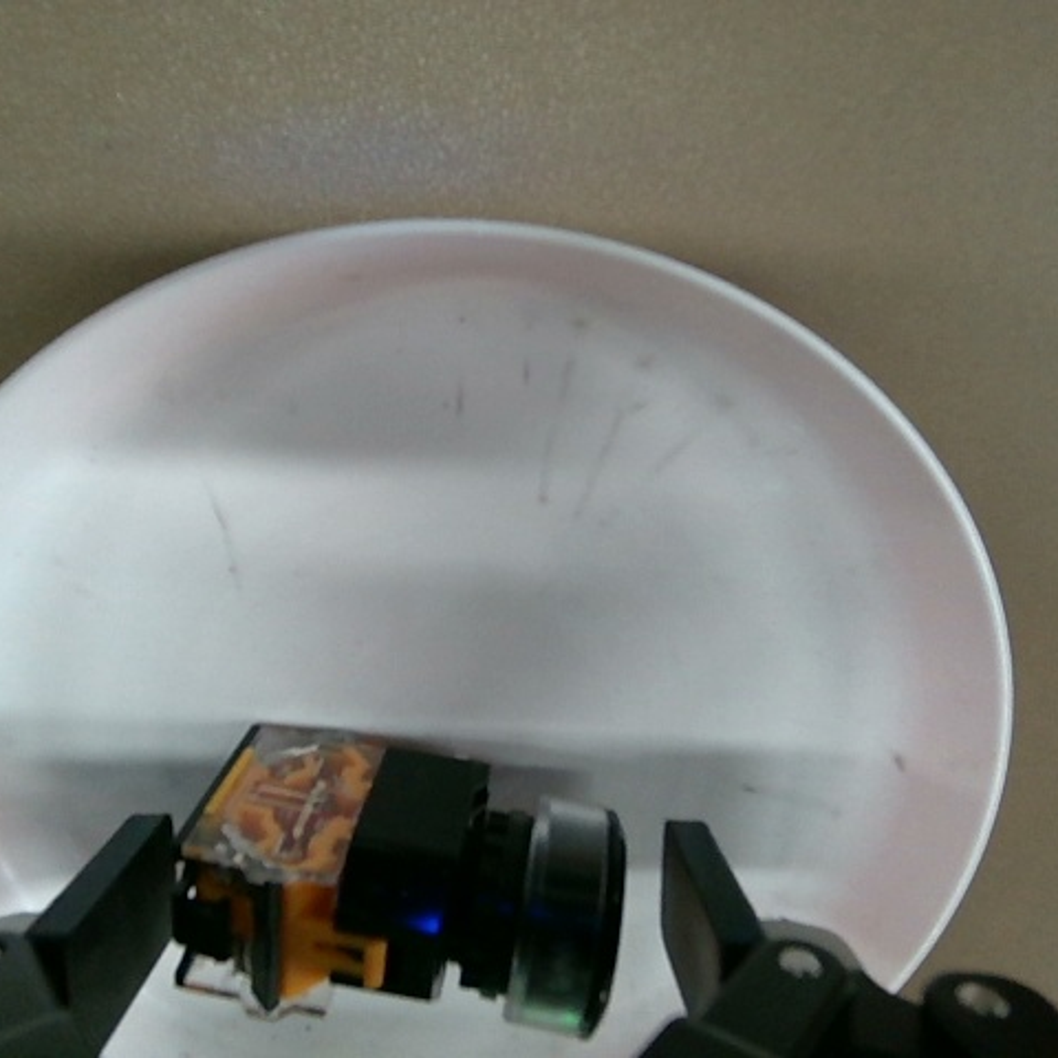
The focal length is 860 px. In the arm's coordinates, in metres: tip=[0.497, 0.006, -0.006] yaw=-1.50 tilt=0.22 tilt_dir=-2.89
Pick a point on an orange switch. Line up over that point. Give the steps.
Orange switch: at (371, 884)
Going straight down, the gripper lands at: (428, 843)
Gap right in the picture ~ -0.008 m
Gap up in the picture ~ 0.021 m (measured in the arm's xy plane; from this camera angle, the point appears below the landing spot)
Picture right, in the arm's axes = (cos(yaw), sin(yaw)) = (cos(-1.50), sin(-1.50)) = (0.071, -0.997)
Picture up, in the arm's axes = (-sin(yaw), cos(yaw)) = (0.997, 0.071)
Move = gap right * picture right + gap up * picture up = -0.008 * (0.071, -0.997) + 0.021 * (0.997, 0.071) = (0.020, 0.009) m
Goal = tip + move = (0.497, 0.006) + (0.020, 0.009) = (0.517, 0.015) m
Distance to move = sqrt(0.020**2 + 0.009**2) = 0.022 m
Lined up to begin with (within 0.02 m)? 0.022 >= 0.02, so no
